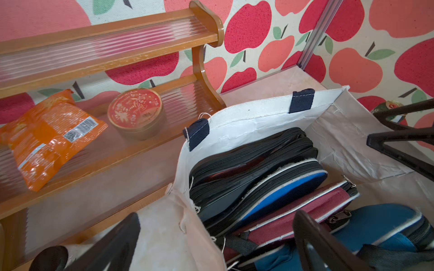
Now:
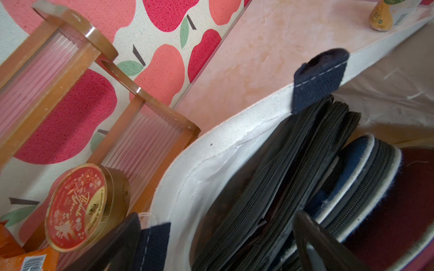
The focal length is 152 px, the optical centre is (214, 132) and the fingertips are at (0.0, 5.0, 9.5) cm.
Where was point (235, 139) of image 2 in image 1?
[261, 114]
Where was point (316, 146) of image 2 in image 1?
[287, 147]
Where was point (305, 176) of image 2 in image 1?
[276, 156]
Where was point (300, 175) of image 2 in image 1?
[273, 155]
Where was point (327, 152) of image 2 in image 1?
[292, 153]
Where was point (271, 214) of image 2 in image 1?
[250, 164]
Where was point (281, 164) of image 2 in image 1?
[267, 145]
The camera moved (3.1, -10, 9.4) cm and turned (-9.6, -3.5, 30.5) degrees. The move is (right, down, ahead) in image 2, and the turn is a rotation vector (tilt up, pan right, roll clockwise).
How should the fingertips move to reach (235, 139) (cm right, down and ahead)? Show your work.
Same point in image 1: (261, 114)
Lens distortion: small
Without the rotation = (261, 114) rotated by (9.6, 3.5, -30.5) degrees = (250, 62)
Parallax in y = 62 - 139 = -77 px
Pixels from centre = 62 - 132 = -70 px
Depth = (focal length * move down - pixels from centre * move ahead) / parallax = (152 * (-10) - (-70) * 9.4) / (-77) = (-1520 - (-658)) / (-77) = -862 / (-77) = 11.2 cm
Right of the camera = (x - centre x) * depth / focal length = (235 - 214) * 11.2 / 152 = 1.5 cm
Down from the camera = (y - centre y) * depth / focal length = (139 - 132) * 11.2 / 152 = 0.5 cm
From the fingertips = (right, down, depth) - fingertips = (1.5, 0.5, 11.2) - (0.0, 5.0, 9.5) = (1.5, -4.5, 1.7) cm
Would the fingertips close on that exact spot? no
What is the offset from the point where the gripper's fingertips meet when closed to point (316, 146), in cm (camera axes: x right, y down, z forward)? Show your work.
Same point in image 1: (287, 147)
Lens distortion: small
Without the rotation = (287, 147) rotated by (9.6, 3.5, -30.5) degrees = (290, 79)
Parallax in y = 79 - 146 = -67 px
Pixels from centre = 79 - 132 = -53 px
Depth = (focal length * move down - pixels from centre * move ahead) / parallax = (152 * (-10) - (-53) * 9.4) / (-67) = (-1520 - (-498.2)) / (-67) = -1021.8 / (-67) = 15.3 cm
Right of the camera = (x - centre x) * depth / focal length = (316 - 214) * 15.3 / 152 = 10.3 cm
Down from the camera = (y - centre y) * depth / focal length = (146 - 132) * 15.3 / 152 = 1.4 cm
From the fingertips = (right, down, depth) - fingertips = (10.3, 1.4, 15.3) - (0.0, 5.0, 9.5) = (10.3, -3.6, 5.8) cm
Would the fingertips close on that exact spot? no
